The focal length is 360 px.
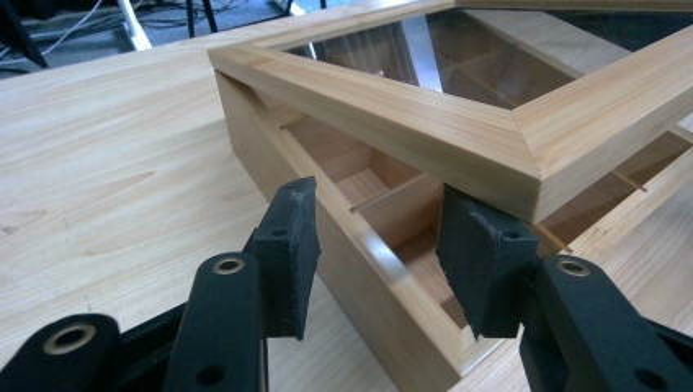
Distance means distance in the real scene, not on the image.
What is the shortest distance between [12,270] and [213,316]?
240 millimetres

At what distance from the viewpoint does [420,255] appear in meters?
0.23

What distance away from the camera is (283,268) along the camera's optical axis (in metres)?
0.07

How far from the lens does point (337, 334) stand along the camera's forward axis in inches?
7.93

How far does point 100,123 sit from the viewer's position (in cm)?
30.5

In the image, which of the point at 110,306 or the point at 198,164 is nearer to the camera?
the point at 110,306

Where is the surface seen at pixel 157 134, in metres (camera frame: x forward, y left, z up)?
(0.300, 0.161, 0.053)

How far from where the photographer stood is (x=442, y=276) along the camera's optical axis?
220 mm

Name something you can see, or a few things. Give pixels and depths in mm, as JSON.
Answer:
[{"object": "box wall", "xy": [360, 286], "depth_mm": 169}]

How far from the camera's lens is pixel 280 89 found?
16.2 centimetres

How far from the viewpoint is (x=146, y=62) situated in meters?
0.37

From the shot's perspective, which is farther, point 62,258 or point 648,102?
point 62,258

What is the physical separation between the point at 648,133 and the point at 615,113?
0.046 feet

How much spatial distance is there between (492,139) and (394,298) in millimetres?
80

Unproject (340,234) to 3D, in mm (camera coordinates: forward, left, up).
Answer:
(162, 3, -17)

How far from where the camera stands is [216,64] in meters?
0.22

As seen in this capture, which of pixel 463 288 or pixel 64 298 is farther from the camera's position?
pixel 64 298

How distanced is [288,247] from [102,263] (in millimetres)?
205
